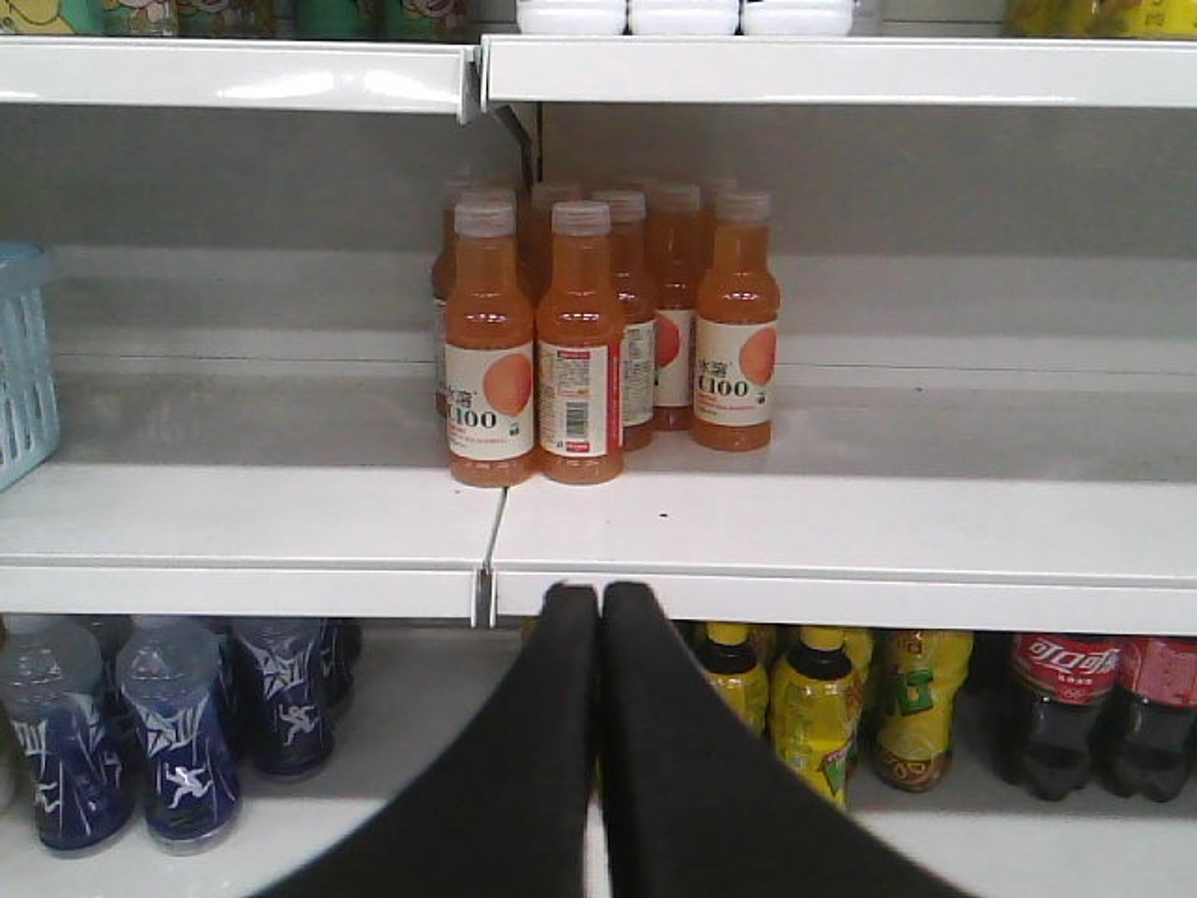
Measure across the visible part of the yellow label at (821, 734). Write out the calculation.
Physical size ≈ 5.7 cm
Edge pixels: (771, 726), (851, 739)
Apparent size = √((851 − 771)² + (739 − 726)²) = 81 px
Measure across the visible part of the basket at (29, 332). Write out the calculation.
Physical size ≈ 16.0 cm
Edge pixels: (29, 246), (29, 470)
Apparent size = 470 − 246 = 224 px
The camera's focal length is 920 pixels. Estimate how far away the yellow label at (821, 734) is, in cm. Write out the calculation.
Distance = focal length × physical size ÷ apparent size = 920 × 5.7 ÷ 81 = 64.7 cm
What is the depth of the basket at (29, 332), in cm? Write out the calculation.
Distance = focal length × physical size ÷ apparent size = 920 × 16.0 ÷ 224 = 65.7 cm
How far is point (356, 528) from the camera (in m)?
0.61
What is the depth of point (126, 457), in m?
0.71
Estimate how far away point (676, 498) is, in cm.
65.5
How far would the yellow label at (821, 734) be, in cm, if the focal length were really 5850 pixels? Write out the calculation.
Distance = focal length × physical size ÷ apparent size = 5850 × 5.7 ÷ 81 = 411.7 cm
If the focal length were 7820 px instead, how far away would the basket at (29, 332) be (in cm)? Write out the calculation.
Distance = focal length × physical size ÷ apparent size = 7820 × 16.0 ÷ 224 = 558.6 cm
